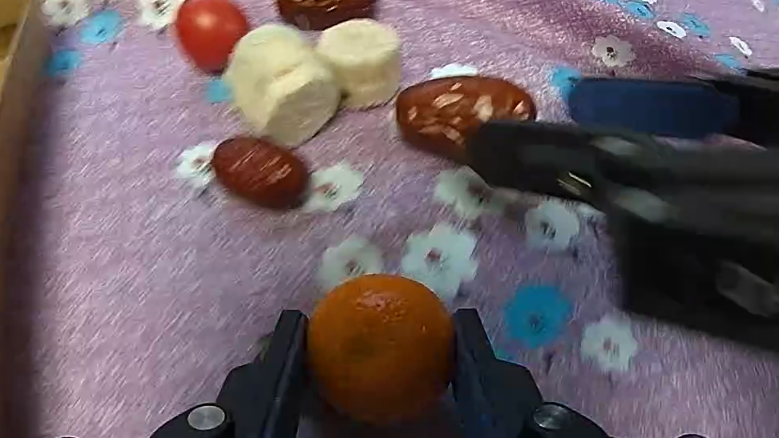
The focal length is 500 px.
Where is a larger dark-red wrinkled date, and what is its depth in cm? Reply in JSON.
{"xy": [439, 113], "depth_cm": 15.8}
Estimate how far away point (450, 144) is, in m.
0.16
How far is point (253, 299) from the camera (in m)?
0.14
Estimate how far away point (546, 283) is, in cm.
14.9
